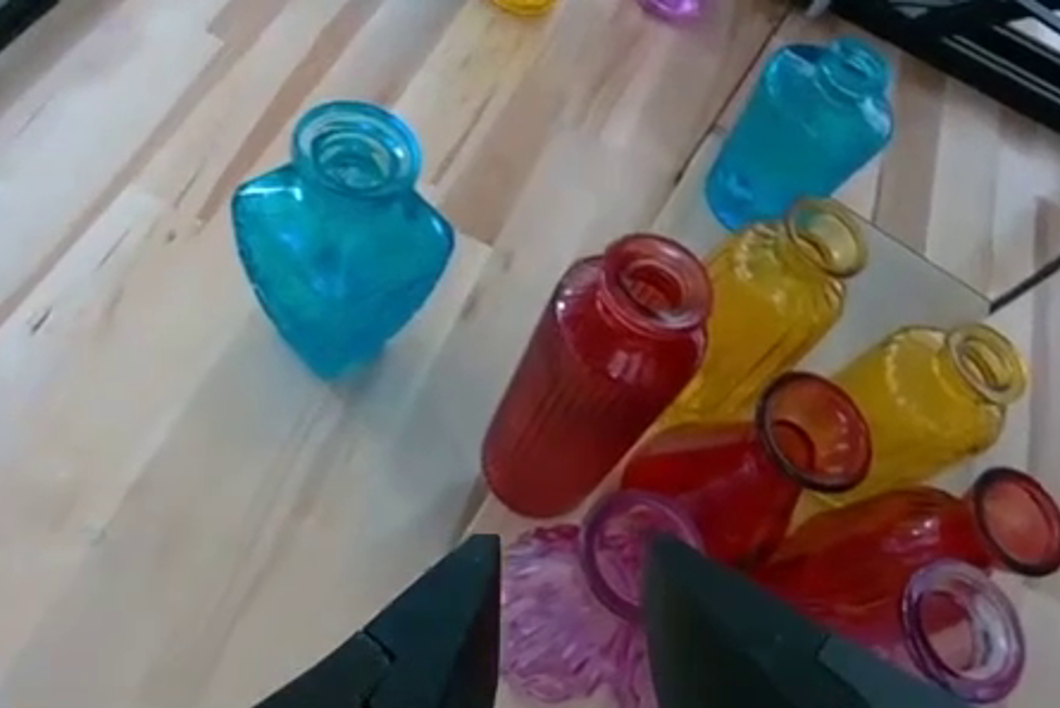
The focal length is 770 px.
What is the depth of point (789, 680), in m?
0.066
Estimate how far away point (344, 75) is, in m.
0.456
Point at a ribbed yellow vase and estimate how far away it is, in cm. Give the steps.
Pixel: (932, 382)
Edges: (879, 346), (941, 470)
Size in the image = √((941 − 879)² + (470 − 346)²) = 139 px
Actual size ≈ 5.6 cm
Distance from the camera = focal length × actual size ÷ size in the image = 770 × 5.6 ÷ 139 = 31.0 cm
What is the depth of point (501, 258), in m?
0.432
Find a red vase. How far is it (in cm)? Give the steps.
Pixel: (610, 361)
Edges: (530, 343), (661, 411)
Size in the image = √((661 − 530)² + (411 − 343)²) = 148 px
Actual size ≈ 5.0 cm
Distance from the camera = focal length × actual size ÷ size in the image = 770 × 5.0 ÷ 148 = 26.0 cm
